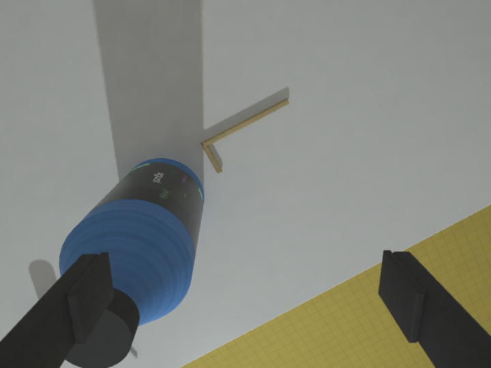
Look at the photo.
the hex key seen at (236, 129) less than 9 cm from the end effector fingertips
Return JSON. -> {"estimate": false}
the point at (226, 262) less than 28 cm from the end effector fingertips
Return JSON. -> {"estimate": true}
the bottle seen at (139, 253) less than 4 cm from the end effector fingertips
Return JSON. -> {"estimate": false}
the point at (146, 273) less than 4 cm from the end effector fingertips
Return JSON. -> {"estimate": false}
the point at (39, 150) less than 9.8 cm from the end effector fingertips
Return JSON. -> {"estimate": false}
